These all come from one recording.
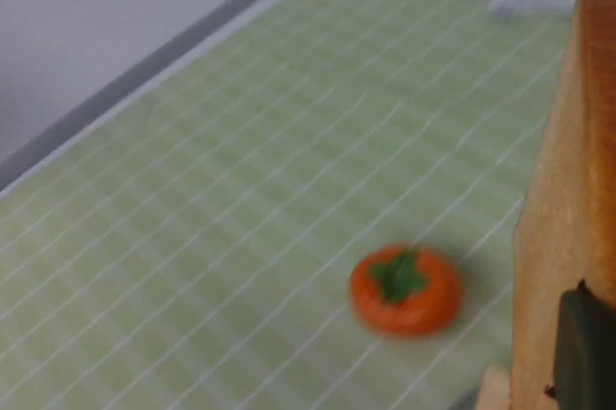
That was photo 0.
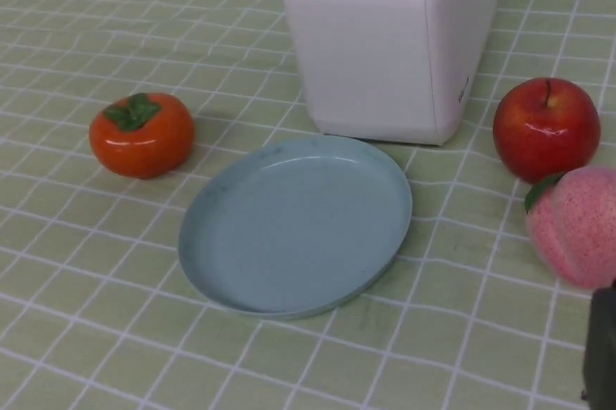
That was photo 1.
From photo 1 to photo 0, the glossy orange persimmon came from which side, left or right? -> left
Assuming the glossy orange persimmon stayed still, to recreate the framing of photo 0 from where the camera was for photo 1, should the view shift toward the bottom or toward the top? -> toward the top
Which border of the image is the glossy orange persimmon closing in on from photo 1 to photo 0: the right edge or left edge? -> right edge
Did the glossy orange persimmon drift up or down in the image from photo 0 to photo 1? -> up
